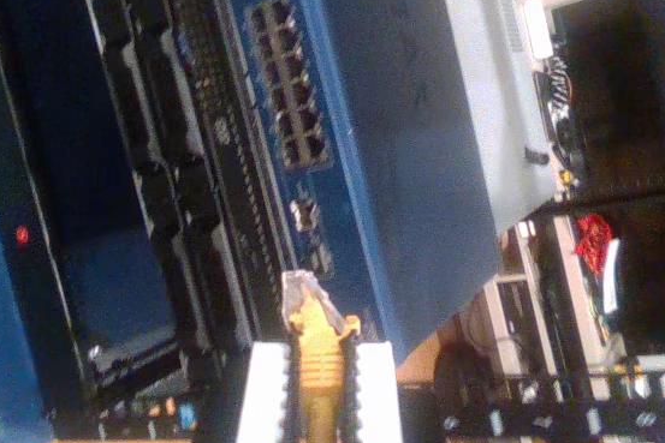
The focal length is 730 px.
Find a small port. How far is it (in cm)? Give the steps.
Location: (304, 210)
Opposite edges: (302, 198), (308, 231)
Apparent size = sqrt((308 - 302)^2 + (231 - 198)^2) = 34 px
Physical size: about 1.8 cm
Depth = focal length * physical size / apparent size = 730 * 1.8 / 34 = 38.6 cm
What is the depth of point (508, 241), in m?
2.593
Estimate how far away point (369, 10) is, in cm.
43.0
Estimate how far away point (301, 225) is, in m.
0.388
